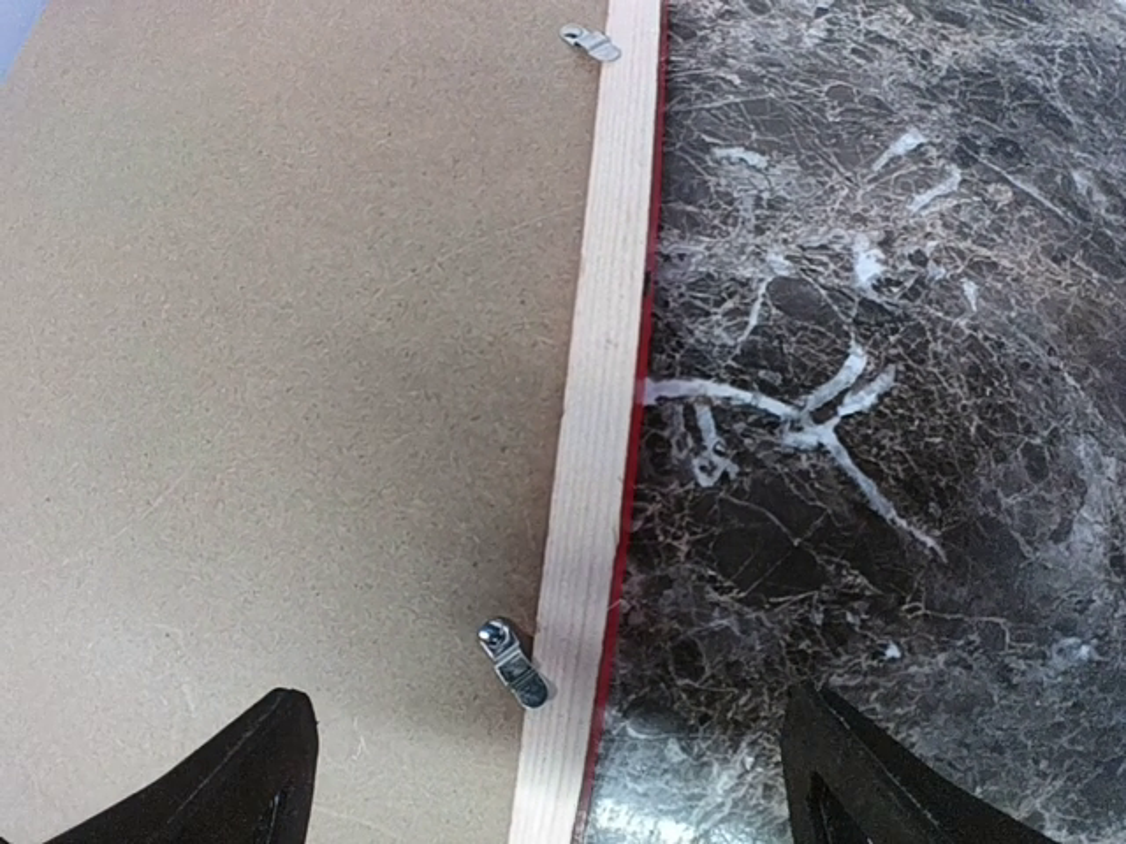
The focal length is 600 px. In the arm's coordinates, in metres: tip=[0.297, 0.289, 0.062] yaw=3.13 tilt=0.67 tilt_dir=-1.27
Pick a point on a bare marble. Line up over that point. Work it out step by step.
Bare marble: pixel (882, 509)
Where the gripper would land: (594, 674)
Offset right in the image ≈ 0.072 m
Offset up in the image ≈ 0.037 m
Image right, in the arm's axes = (cos(yaw), sin(yaw)) = (cos(3.13), sin(3.13)) = (-1.000, 0.012)
Image up, in the arm's axes = (-sin(yaw), cos(yaw)) = (-0.012, -1.000)
Move = offset right * image right + offset up * image up = 0.072 * (-1.000, 0.012) + 0.037 * (-0.012, -1.000) = (-0.072, -0.036) m
New position = tip + move = (0.297, 0.289) + (-0.072, -0.036) = (0.225, 0.253) m
Distance to move = sqrt((-0.072)^2 + (-0.036)^2) = 0.080 m
Lined up before moving (within 0.02 m)? 0.080 >= 0.02, so no
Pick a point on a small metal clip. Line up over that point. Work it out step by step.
Small metal clip: pixel (498, 637)
Where the gripper would land: (594, 674)
Offset right in the image ≈ -0.023 m
Offset up in the image ≈ 0.009 m
Image right, in the arm's axes = (cos(yaw), sin(yaw)) = (cos(3.13), sin(3.13)) = (-1.000, 0.012)
Image up, in the arm's axes = (-sin(yaw), cos(yaw)) = (-0.012, -1.000)
Move = offset right * image right + offset up * image up = -0.023 * (-1.000, 0.012) + 0.009 * (-0.012, -1.000) = (0.023, -0.009) m
New position = tip + move = (0.297, 0.289) + (0.023, -0.009) = (0.320, 0.280) m
Distance to move = sqrt(0.023^2 + (-0.009)^2) = 0.025 m
Lined up before moving (within 0.02 m)? 0.025 >= 0.02, so no
